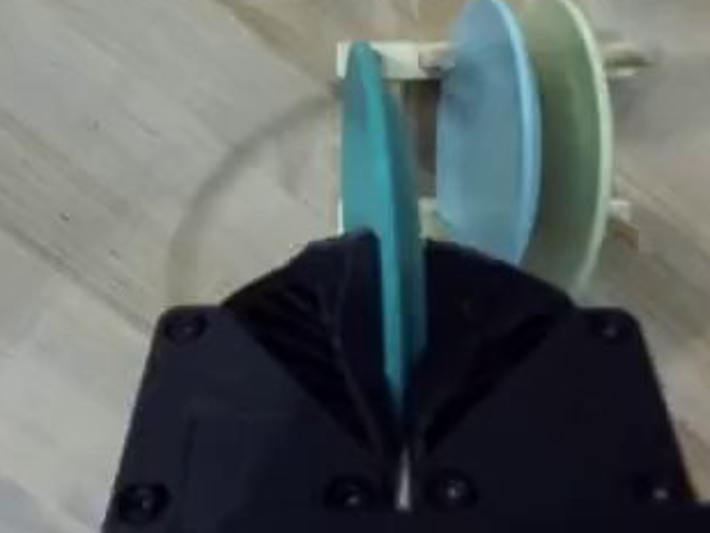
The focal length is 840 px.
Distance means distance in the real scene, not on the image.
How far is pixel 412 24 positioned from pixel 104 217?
0.159 metres

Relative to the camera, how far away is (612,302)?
38.2 cm

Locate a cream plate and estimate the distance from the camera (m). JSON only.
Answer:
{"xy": [570, 145], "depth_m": 0.269}

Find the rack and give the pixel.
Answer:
(387, 60)

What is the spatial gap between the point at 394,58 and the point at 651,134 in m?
0.121

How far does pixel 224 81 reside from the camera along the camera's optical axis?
361 millimetres

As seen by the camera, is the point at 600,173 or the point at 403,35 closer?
the point at 600,173

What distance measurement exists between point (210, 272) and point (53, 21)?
4.96 inches

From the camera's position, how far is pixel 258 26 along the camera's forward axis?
1.167 feet

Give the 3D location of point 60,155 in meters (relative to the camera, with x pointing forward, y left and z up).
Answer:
(0.367, 0.127, 0.049)

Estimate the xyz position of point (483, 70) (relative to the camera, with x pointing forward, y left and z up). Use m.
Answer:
(0.293, -0.046, 0.070)

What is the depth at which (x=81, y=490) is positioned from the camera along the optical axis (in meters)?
0.399

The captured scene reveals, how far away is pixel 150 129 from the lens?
1.197 ft

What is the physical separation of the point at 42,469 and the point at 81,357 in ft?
0.185

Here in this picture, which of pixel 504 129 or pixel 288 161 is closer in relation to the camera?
pixel 504 129

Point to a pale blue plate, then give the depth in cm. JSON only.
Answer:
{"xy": [485, 145], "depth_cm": 29.7}

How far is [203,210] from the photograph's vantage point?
372 millimetres

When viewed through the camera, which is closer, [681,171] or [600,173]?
[600,173]

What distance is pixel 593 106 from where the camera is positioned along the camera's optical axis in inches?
9.91

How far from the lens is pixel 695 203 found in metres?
0.372
